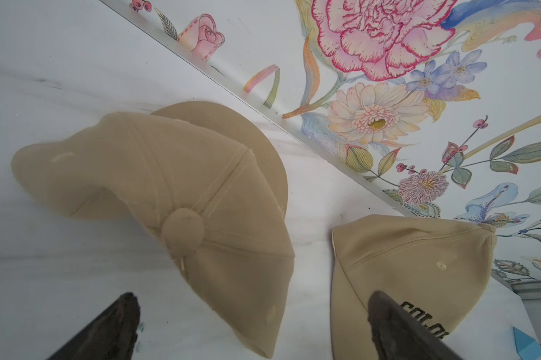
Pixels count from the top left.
What's the straight-line gap from fingertip to the tan cloth cap at pixel (422,259)?

0.219 m

